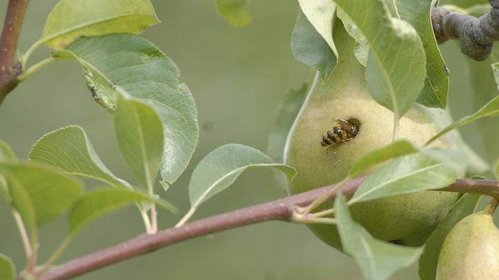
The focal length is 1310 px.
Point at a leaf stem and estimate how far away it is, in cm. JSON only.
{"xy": [23, 236], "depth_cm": 41.5}
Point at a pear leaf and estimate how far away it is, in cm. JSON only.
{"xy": [143, 85], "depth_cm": 50.4}
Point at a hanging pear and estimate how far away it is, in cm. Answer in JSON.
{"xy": [359, 143], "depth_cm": 50.8}
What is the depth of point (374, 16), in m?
0.444
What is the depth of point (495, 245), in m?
0.493
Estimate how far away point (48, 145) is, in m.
0.463
